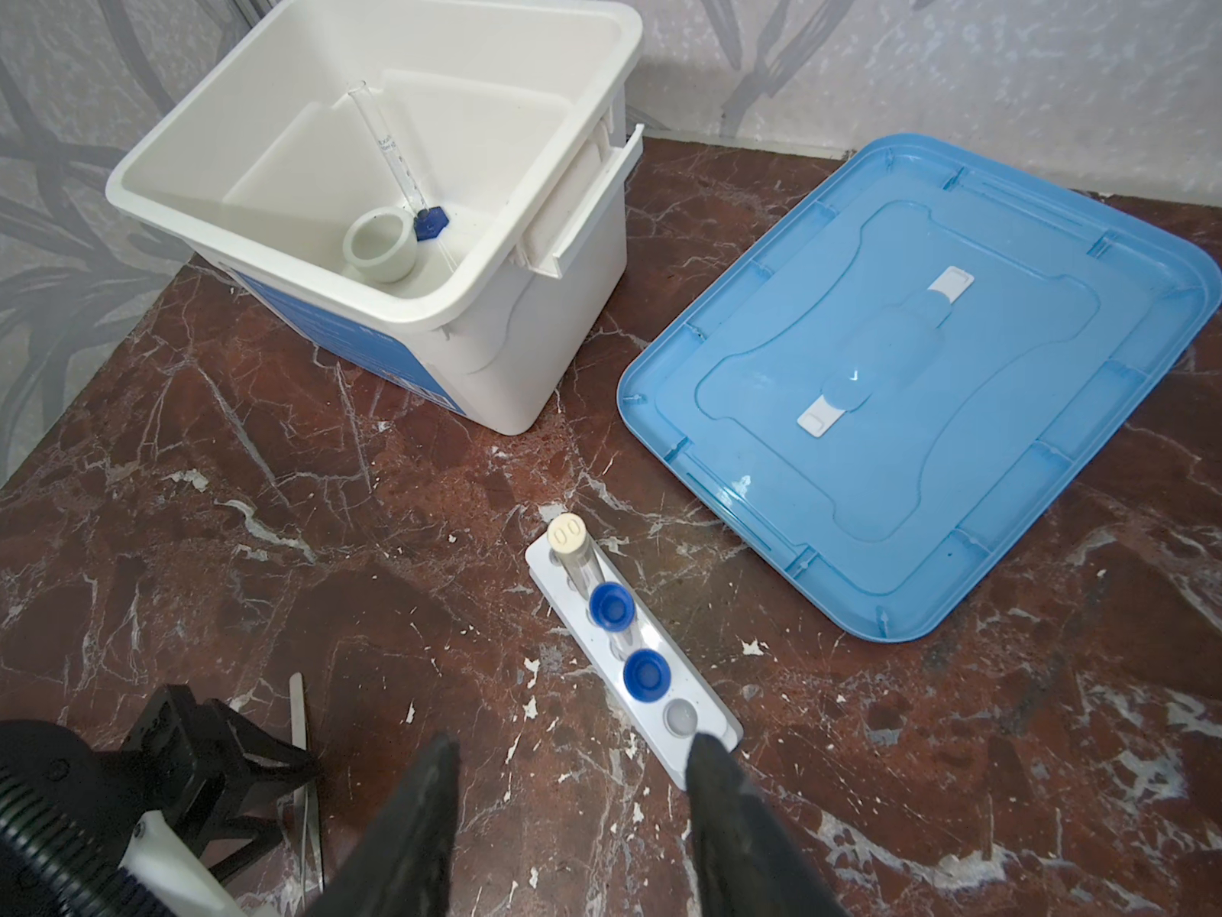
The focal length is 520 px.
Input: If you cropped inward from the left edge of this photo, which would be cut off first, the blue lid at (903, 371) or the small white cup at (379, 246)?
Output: The small white cup
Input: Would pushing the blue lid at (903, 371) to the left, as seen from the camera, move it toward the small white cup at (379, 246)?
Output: Yes
